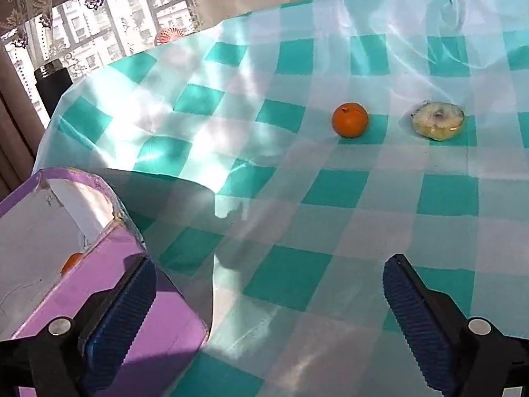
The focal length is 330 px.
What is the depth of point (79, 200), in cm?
29.3
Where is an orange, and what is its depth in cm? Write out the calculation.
Pixel: (349, 120)
Opposite edges: (331, 120), (368, 120)
Size in the image = 368 - 331 = 37 px
Actual size ≈ 4.6 cm
Depth = focal length × actual size / size in the image = 330 × 4.6 / 37 = 41.0 cm
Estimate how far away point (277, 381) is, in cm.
17.6
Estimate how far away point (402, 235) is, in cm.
24.7
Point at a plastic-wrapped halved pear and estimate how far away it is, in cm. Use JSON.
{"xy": [440, 120], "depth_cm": 32.0}
